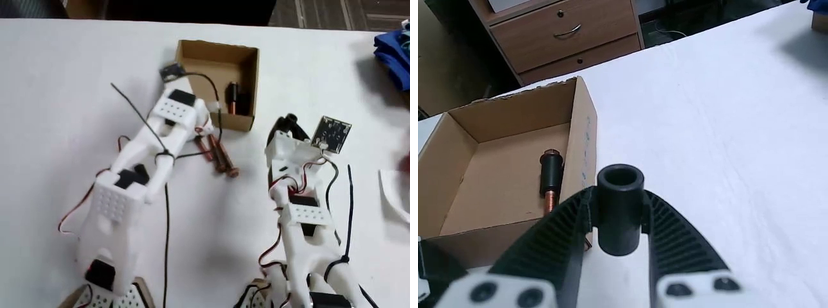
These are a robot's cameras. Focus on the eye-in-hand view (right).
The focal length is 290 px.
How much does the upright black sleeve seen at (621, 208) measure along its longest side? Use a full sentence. The true length of the upright black sleeve seen at (621, 208), not its pixel size, is 4.4 centimeters.
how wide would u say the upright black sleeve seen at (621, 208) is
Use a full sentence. A gripper closing on the upright black sleeve seen at (621, 208) needs an opening of about 2.2 centimeters.
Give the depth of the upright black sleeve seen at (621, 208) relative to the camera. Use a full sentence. The distance from the camera to the upright black sleeve seen at (621, 208) is 11.8 centimeters.
